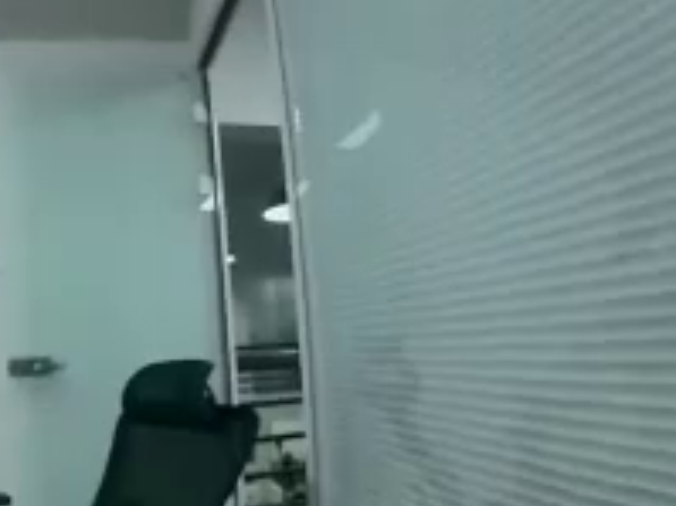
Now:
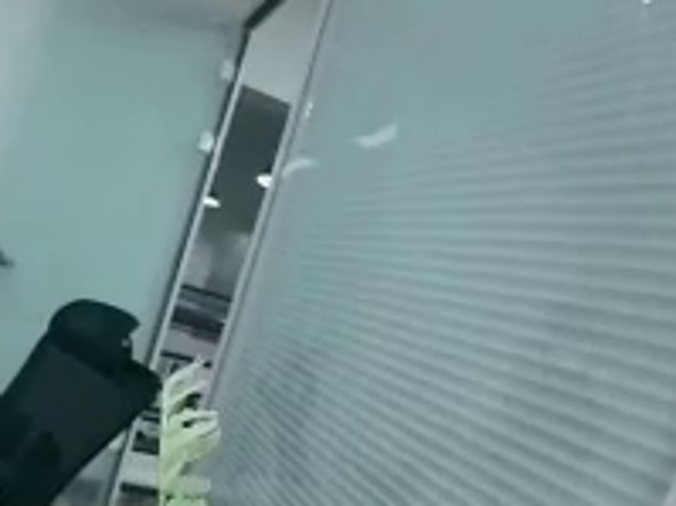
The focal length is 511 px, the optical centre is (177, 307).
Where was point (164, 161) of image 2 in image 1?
[173, 220]
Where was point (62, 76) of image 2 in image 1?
[50, 173]
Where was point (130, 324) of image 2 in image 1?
[204, 371]
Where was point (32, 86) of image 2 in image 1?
[25, 192]
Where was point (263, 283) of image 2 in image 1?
[322, 277]
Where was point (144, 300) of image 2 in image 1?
[203, 358]
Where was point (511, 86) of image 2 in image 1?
out of view
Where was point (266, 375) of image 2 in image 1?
[365, 360]
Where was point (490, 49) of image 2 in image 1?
out of view
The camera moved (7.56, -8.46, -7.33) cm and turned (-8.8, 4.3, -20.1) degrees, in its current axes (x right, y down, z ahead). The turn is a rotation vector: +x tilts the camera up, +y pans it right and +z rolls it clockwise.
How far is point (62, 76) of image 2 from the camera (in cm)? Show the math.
In image 1: (50, 173)
Lens distortion: too large to triangulate
Estimated depth ≈ 205.2 cm
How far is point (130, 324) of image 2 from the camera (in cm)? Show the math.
In image 1: (204, 371)
Lens distortion: small
Without the rotation = (204, 371) rotated by (8.8, -4.3, 20.1) degrees = (156, 292)
Parallax in y = 292 - 324 = -32 px
Pixels from centre = 292 - 307 = -15 px
Depth = (focal length × move down - pixels from centre × move ahead) / parallax = (511 × (-8.46) - (-15) × (-7.33)) / (-32) = (-4323.06 - 109.95) / (-32) = -4433.01 / (-32) = 138.5 cm
